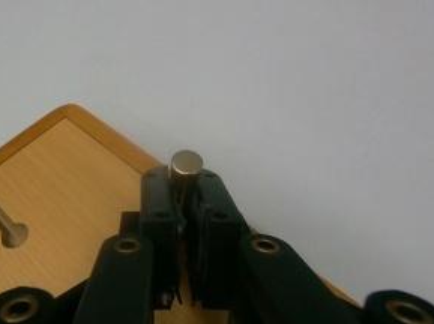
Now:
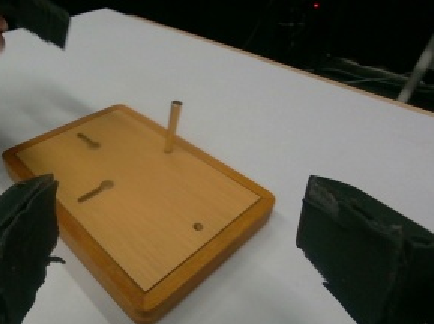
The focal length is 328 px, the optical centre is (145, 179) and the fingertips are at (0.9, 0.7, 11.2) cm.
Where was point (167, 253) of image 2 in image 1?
out of view
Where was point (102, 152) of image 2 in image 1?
[30, 248]
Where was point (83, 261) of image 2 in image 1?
out of view
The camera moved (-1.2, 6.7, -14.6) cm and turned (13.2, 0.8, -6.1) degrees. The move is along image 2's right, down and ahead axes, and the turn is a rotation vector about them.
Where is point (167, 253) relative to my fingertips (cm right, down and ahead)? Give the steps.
In image 1: out of view, so can't triangulate
Estimated depth ≈ 18.4 cm
Right of the camera = (x - centre x) · depth / focal length = (167 - 145) · 18.4 / 328 = 1.2 cm
Down from the camera = (y - centre y) · depth / focal length = (253 - 179) · 18.4 / 328 = 4.2 cm
Offset = (right, down, depth) - fingertips = (1.2, 4.2, 18.4) - (0.9, 0.7, 11.2) = (0.3, 3.5, 7.2) cm
Between the fingers? no
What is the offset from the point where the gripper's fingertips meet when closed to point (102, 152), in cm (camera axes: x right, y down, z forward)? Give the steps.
In image 1: (30, 248)
Lens distortion: small
Without the rotation = (30, 248) rotated by (-13.2, -0.8, 6.1) degrees = (4, 318)
Parallax in y = 318 - 152 = 166 px
Pixels from centre = 318 - 179 = 139 px
Depth = (focal length · move down - pixels from centre · move ahead) / parallax = (328 · 6.7 - 139 · (-14.6)) / 166 = (2197.6 - (-2029.4)) / 166 = 4227 / 166 = 25.5 cm
Right of the camera = (x - centre x) · depth / focal length = (102 - 145) · 25.5 / 328 = -3.3 cm
Down from the camera = (y - centre y) · depth / focal length = (152 - 179) · 25.5 / 328 = -2.1 cm
Offset = (right, down, depth) - fingertips = (-3.3, -2.1, 25.5) - (0.9, 0.7, 11.2) = (-4.2, -2.8, 14.3) cm
Between the fingers? no
